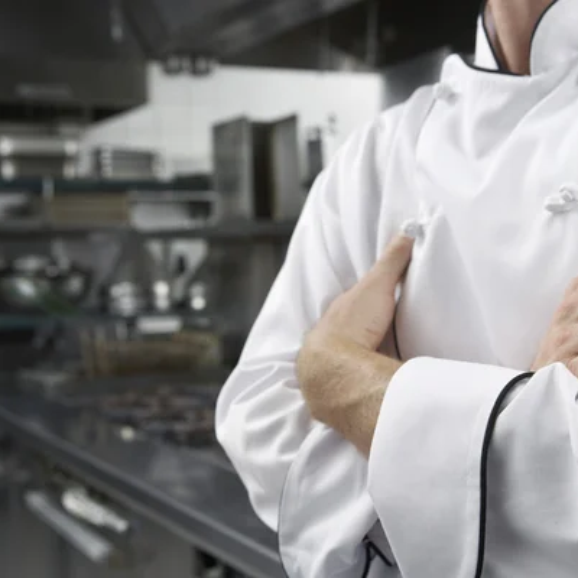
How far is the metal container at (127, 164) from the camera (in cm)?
282.2
